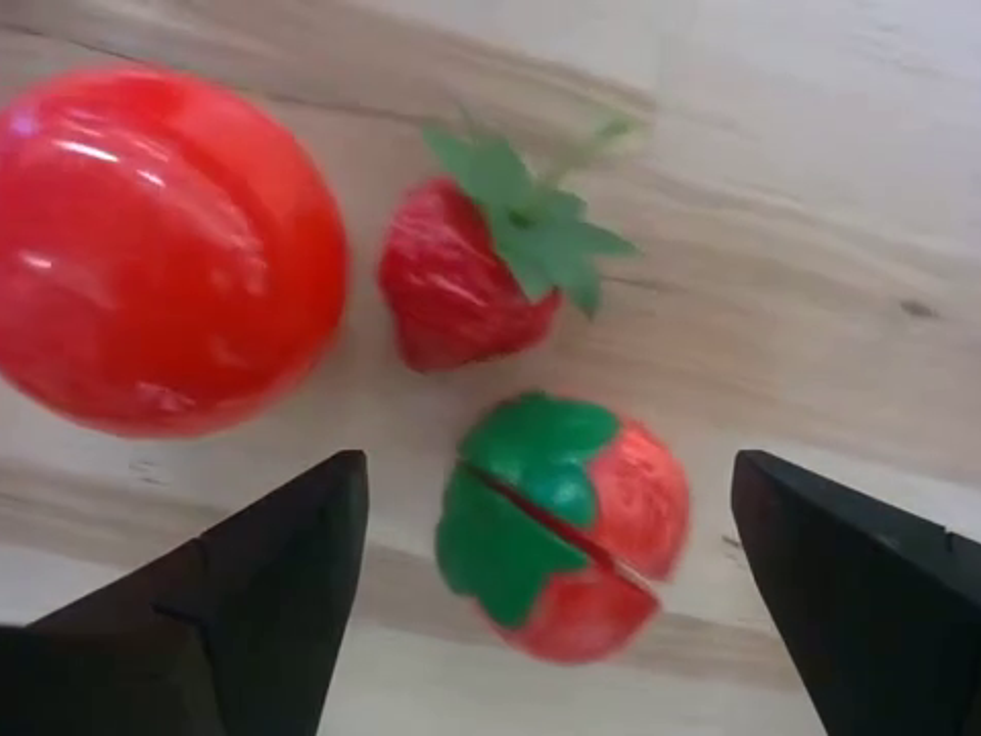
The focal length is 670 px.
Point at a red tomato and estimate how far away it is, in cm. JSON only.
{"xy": [144, 242], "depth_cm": 8.7}
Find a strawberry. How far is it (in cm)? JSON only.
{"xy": [493, 238], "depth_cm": 10.0}
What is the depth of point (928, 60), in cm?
12.2
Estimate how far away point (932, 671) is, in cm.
6.8
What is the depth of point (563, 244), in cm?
10.8
